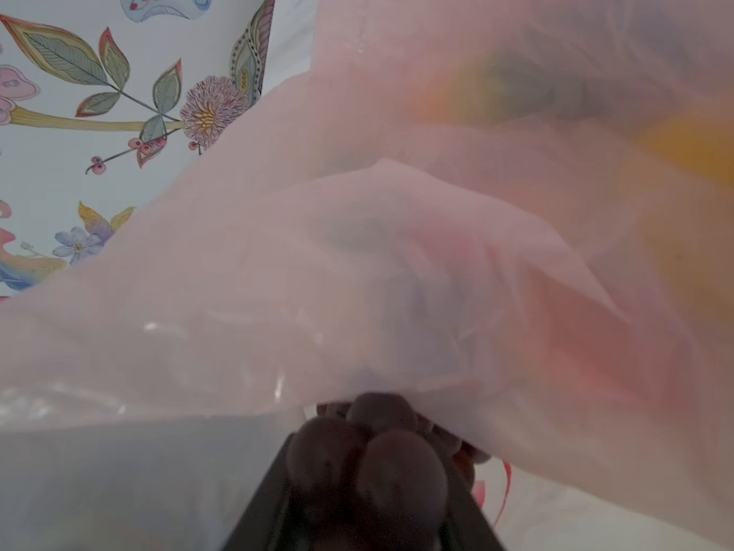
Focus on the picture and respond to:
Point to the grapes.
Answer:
(369, 471)

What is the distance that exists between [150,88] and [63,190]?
0.144 meters

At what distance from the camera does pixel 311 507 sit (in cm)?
6.8

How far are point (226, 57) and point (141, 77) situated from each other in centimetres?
9.8

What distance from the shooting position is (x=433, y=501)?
64mm

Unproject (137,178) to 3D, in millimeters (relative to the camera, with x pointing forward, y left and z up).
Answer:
(432, 284, 112)

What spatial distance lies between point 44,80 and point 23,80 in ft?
0.052

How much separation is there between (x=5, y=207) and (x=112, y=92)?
0.522 ft

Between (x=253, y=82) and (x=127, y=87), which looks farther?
(x=253, y=82)

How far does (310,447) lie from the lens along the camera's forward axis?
0.069m

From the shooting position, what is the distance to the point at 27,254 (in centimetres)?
40.3

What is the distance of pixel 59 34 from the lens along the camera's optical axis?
0.324 m

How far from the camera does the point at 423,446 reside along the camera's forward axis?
0.068 meters

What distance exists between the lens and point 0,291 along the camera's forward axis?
0.405 metres

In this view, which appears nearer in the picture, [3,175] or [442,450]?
[442,450]

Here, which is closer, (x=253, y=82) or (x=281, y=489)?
(x=281, y=489)

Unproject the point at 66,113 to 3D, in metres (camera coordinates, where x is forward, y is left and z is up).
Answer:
(0.358, 0.313, 0.157)

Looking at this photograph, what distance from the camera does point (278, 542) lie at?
67 mm
